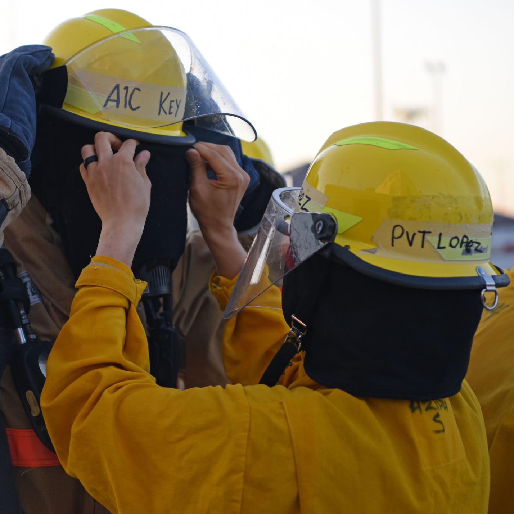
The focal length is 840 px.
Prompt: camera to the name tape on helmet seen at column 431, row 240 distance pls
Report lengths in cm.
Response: roughly 102.4cm

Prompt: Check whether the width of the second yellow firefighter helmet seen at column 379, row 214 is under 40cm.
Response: yes

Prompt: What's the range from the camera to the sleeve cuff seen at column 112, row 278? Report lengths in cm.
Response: roughly 110.9cm

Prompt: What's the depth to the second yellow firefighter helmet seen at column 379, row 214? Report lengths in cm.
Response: roughly 104.0cm

